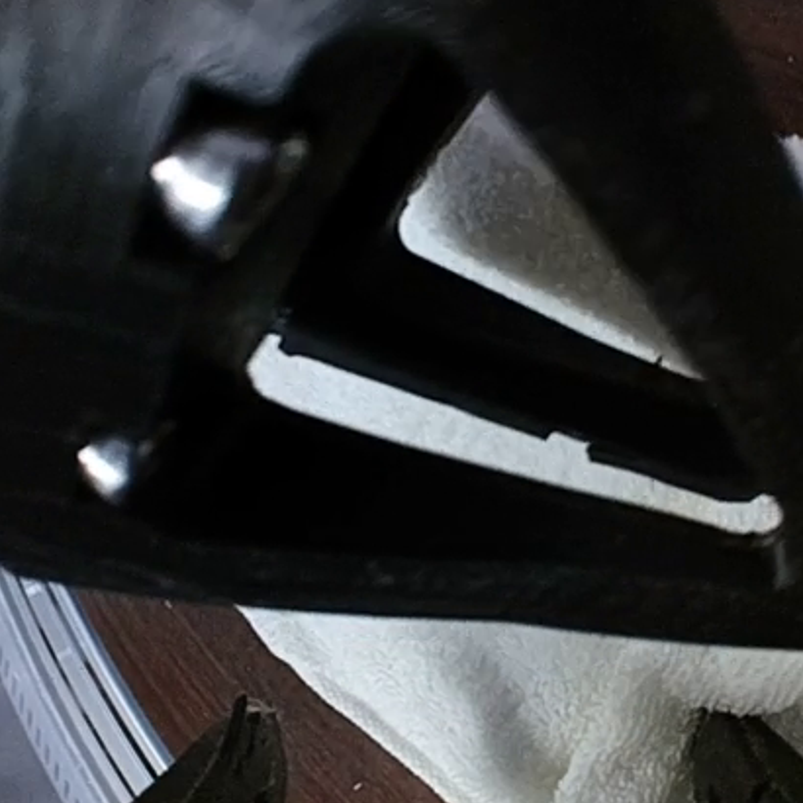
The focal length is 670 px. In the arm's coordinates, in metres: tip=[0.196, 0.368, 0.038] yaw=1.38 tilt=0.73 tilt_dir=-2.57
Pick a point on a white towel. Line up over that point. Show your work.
White towel: at (551, 733)
Going straight down, the gripper lands at: (541, 699)
Gap right in the picture ≈ 0.001 m
Gap up in the picture ≈ -0.007 m
Picture right, in the arm's axes = (cos(yaw), sin(yaw)) = (cos(1.38), sin(1.38)) = (0.190, 0.982)
Picture up, in the arm's axes = (-sin(yaw), cos(yaw)) = (-0.982, 0.190)
Move = gap right · picture right + gap up · picture up = 0.001 · (0.190, 0.982) + (-0.007) · (-0.982, 0.190) = (0.007, 0.000) m
Goal = tip + move = (0.196, 0.368) + (0.007, 0.000) = (0.203, 0.368) m
Length of the move = √(0.007² + 0.000²) = 0.007 m
Lined up already (within 0.02 m)? 0.007 < 0.02, so yes
